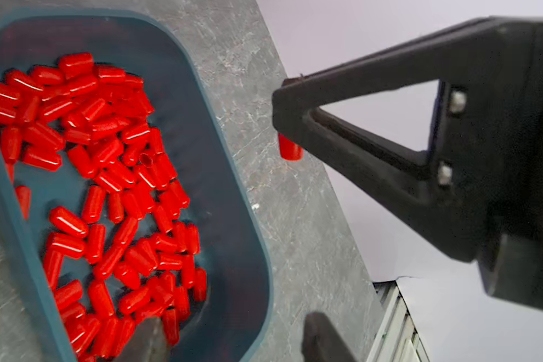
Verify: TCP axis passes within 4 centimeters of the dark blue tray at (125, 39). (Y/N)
N
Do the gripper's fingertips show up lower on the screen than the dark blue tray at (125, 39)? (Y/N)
Y
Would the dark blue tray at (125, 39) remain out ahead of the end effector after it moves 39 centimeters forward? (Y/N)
N
